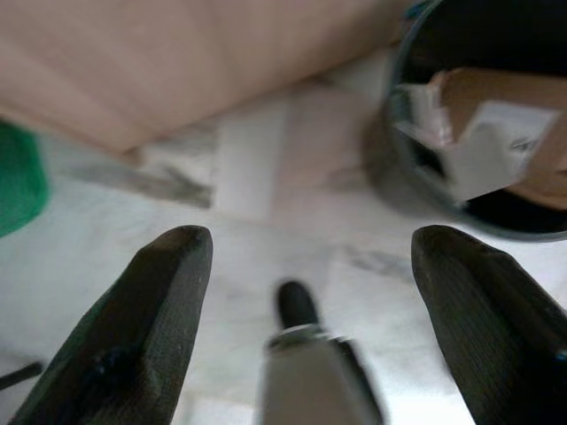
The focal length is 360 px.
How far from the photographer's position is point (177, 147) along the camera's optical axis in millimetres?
644

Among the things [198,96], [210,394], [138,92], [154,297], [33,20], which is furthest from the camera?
[210,394]

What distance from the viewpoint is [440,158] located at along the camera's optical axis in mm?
378

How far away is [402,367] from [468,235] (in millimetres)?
607

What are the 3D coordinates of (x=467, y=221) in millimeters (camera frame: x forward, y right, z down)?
(380, 192, 10)

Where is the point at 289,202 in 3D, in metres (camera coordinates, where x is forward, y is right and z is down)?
(0.634, 0.005, -0.018)

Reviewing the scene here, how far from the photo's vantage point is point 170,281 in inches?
2.65

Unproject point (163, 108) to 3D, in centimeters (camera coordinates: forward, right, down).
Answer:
(46.9, -16.2, -13.7)

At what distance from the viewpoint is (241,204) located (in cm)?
63.8

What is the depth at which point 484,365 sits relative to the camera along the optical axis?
6.8 cm

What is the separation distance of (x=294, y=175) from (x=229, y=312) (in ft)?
0.875

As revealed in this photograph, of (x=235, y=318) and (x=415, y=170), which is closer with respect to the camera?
(x=415, y=170)

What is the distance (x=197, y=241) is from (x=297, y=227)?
54.7cm

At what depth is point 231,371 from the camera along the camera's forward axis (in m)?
0.620

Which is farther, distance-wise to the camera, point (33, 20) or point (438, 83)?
point (438, 83)

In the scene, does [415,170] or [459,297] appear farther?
[415,170]

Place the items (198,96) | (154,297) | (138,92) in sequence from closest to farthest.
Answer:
(154,297) → (138,92) → (198,96)

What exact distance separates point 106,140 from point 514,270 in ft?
1.738

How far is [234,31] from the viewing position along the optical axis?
36.6cm

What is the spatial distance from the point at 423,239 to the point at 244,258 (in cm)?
55.4

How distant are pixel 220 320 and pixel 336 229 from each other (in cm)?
25.9

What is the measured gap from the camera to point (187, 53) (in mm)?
369

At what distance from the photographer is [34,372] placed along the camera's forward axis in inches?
24.87
